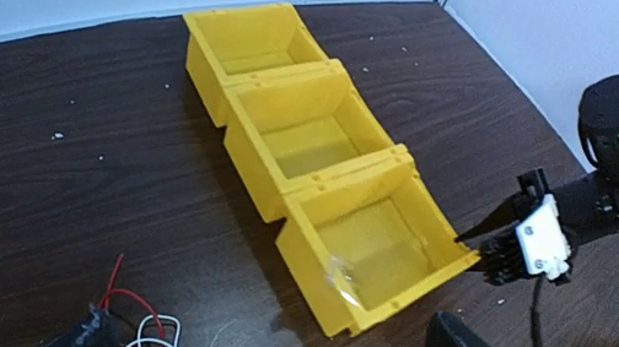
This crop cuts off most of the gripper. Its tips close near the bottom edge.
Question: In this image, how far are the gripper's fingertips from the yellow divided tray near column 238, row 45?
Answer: 43.2 centimetres

